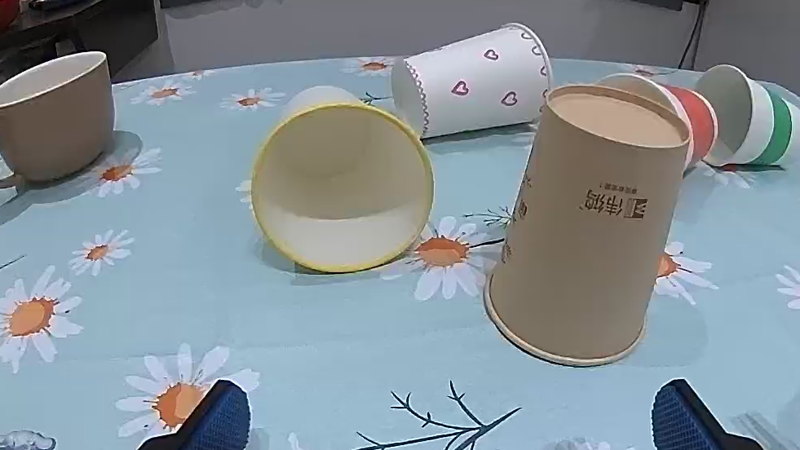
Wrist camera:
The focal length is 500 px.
**Question:** From the camera's view, which side of the kraft-brown paper cup near (569, 288) faces away from the yellow-rimmed cup near (342, 186), left or right, so a sideways reach there won't hit the yellow-rimmed cup near (342, 186)? Return JSON.
**Answer:** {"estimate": "right"}

**Question:** From the viewpoint of someone facing the lens, which side is the yellow-rimmed cup near (342, 186) on when compared to the tan mug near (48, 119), right or left? Return JSON.
**Answer:** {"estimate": "left"}

**Question:** Measuring x from the photo's centre, increasing to the left, is the tan mug's horizontal error negative or positive? Return JSON.
**Answer:** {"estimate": "positive"}

**Question:** Taking image rows numbered from the bottom, is the row of the kraft-brown paper cup near (569, 288) minus the row of the yellow-rimmed cup near (342, 186) negative or positive? Return JSON.
**Answer:** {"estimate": "negative"}

**Question:** Reading the image from its top edge downward, does the kraft-brown paper cup near (569, 288) come after the yellow-rimmed cup near (342, 186)? Return JSON.
**Answer:** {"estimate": "yes"}

